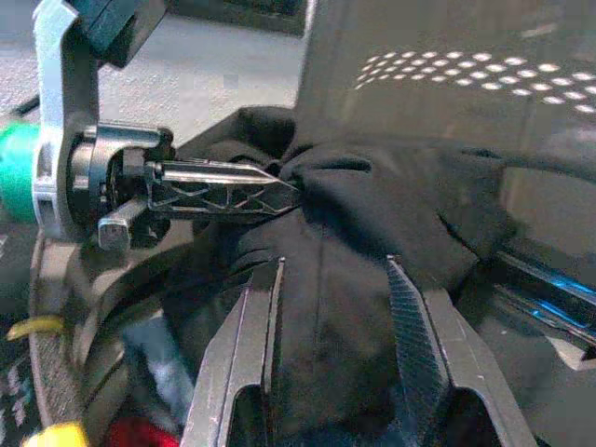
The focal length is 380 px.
- Roughly how far is the surface at x=235, y=198 from the surface at x=483, y=173 in the actual scene, in centimeters? Answer in JSON.
- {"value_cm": 17.7}
- Say whether the surface at x=457, y=240 sits closer to the lens than the surface at x=155, y=73 does. Answer in JSON.
- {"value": true}
- what depth is the surface at x=483, y=173 at
Report lengths in centimeters. Answer in JSON.
- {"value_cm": 25.9}
